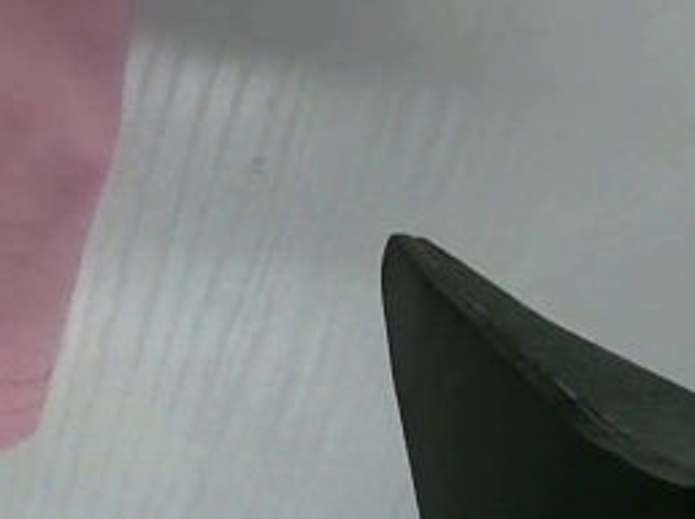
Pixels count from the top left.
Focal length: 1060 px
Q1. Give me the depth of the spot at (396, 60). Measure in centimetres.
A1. 19.8 centimetres, roughly.

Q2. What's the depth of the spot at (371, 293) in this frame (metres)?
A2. 0.228 metres, roughly.

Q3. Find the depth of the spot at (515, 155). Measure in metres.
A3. Approximately 0.211 metres.

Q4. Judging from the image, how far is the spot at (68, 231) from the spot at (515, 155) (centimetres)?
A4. It's about 9.0 centimetres.

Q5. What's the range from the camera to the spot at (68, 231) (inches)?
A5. 8.3 inches.

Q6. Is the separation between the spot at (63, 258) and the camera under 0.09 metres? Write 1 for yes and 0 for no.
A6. 0

